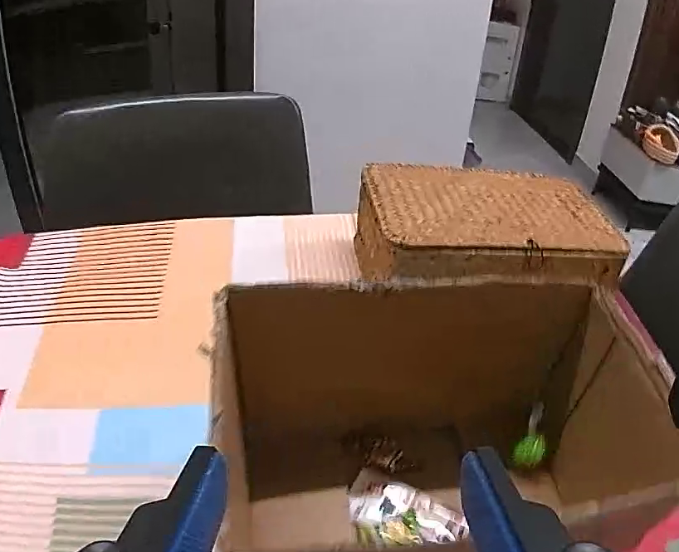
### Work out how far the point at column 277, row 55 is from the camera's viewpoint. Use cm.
Estimated at 118.7 centimetres.

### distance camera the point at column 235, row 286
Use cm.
The camera is 26.2 centimetres from the point at column 235, row 286.

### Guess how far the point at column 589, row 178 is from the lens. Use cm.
245.7 centimetres from the camera.

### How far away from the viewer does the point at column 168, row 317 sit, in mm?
457 millimetres.

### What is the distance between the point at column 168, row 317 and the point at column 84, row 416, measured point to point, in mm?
The distance is about 128 millimetres.

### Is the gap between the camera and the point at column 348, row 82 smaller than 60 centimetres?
No.

